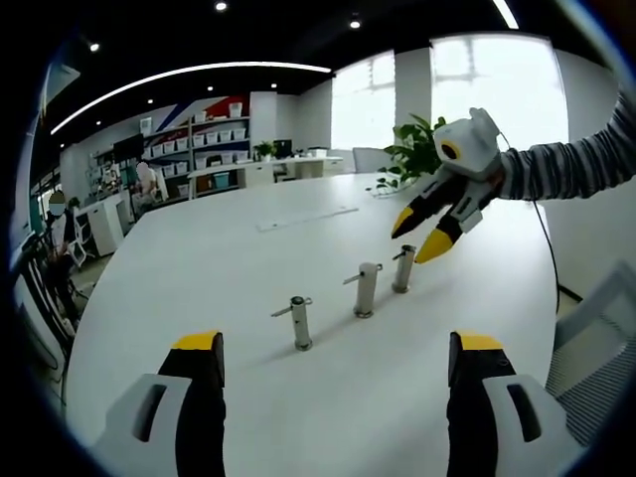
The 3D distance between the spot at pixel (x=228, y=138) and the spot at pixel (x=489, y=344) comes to 532.3 cm.
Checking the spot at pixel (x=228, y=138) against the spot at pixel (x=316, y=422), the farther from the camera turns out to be the spot at pixel (x=228, y=138).
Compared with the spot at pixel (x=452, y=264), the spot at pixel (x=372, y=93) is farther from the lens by 272.6 cm.
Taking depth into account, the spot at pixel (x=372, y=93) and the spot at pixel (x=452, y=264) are 390.7 cm apart.
